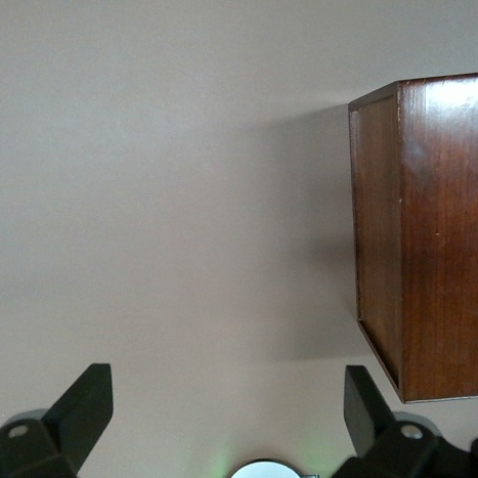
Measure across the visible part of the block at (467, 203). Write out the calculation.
Real size ≈ 34.0 cm
Endpoints: (462, 75), (476, 396)
Apparent size = √((476 - 462)² + (396 - 75)²) = 321 px
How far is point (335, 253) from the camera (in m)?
0.62
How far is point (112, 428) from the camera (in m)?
0.70
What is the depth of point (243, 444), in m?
0.71
